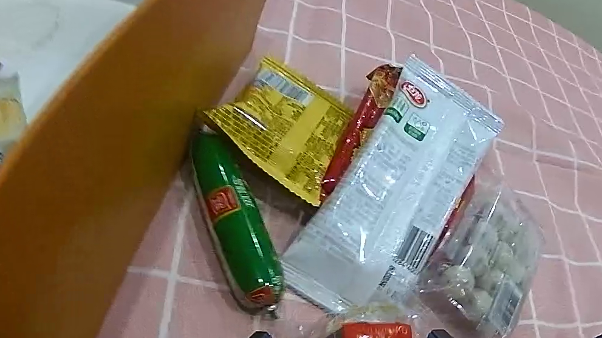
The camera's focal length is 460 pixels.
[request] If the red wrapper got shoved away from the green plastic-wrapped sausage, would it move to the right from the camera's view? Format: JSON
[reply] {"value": "yes"}
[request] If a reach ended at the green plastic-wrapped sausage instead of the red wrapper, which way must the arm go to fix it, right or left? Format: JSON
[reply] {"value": "right"}
